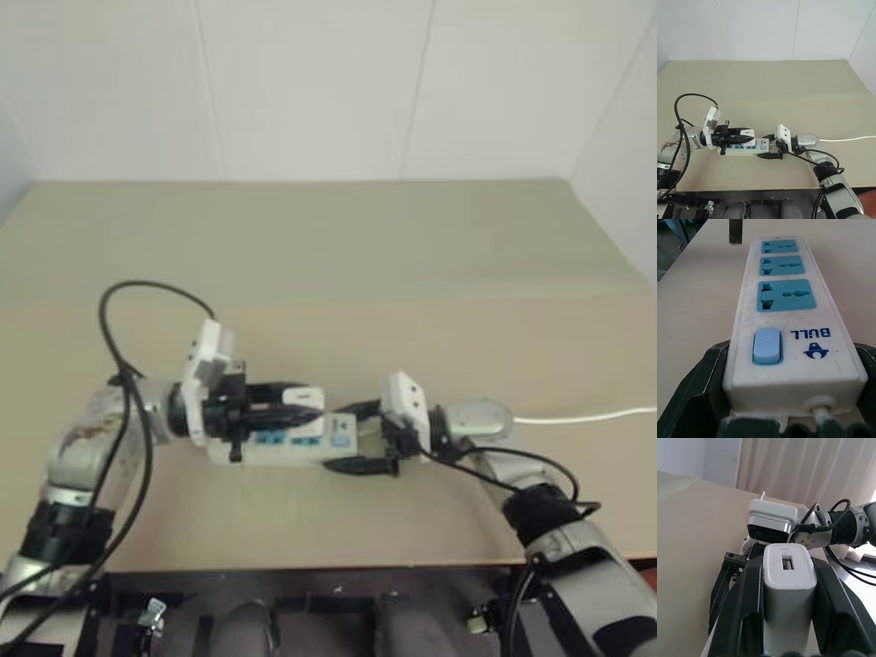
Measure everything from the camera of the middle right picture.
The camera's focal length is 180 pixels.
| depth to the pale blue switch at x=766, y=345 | 2.9 inches |
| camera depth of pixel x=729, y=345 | 3.2 inches |
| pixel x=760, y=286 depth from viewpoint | 4.5 inches |
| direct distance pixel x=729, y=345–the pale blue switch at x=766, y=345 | 0.7 inches |
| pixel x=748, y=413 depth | 3.0 inches |
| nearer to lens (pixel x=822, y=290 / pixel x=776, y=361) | Pixel x=776, y=361 |
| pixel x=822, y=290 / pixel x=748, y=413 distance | 3.1 inches |
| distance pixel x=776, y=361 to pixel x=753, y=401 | 0.7 inches |
